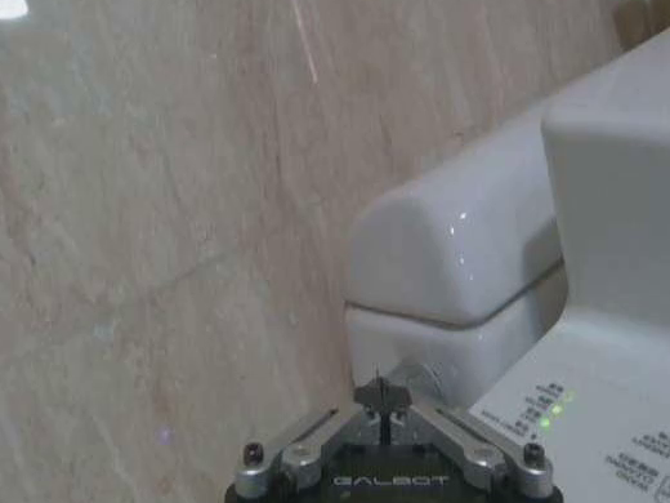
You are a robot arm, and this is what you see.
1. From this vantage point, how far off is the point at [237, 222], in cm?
33.8 centimeters
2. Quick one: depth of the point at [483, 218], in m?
0.301 meters
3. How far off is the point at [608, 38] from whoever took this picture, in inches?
23.5 inches
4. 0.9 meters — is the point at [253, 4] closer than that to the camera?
yes
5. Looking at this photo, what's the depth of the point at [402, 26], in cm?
42.6 centimeters
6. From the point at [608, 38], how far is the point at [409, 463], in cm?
66.2 centimeters
